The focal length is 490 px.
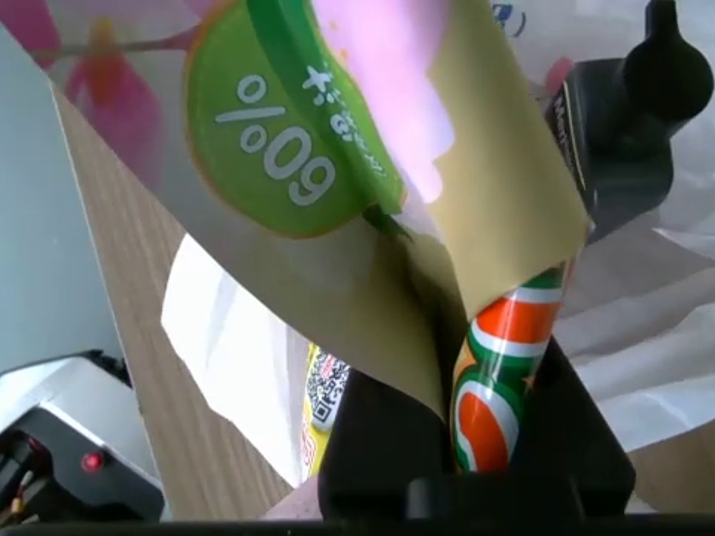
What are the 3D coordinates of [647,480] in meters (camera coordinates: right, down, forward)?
(0.163, 0.120, 0.261)

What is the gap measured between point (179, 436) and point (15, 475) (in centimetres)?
77.2

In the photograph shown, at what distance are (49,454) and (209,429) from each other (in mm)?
743

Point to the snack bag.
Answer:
(367, 177)

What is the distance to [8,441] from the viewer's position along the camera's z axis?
2.854ft

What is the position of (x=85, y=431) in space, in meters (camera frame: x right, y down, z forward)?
(-0.455, 0.274, 0.851)

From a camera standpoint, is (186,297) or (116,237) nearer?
(186,297)

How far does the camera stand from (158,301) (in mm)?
308

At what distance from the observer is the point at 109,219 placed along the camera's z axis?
12.55 inches

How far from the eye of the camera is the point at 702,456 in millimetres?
259

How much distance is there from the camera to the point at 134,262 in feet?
1.03

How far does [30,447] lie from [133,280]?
749 mm

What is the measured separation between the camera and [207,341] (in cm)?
22.3

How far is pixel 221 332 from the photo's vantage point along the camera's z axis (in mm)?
220

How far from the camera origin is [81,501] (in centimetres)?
83.6

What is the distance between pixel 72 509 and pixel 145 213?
756 millimetres
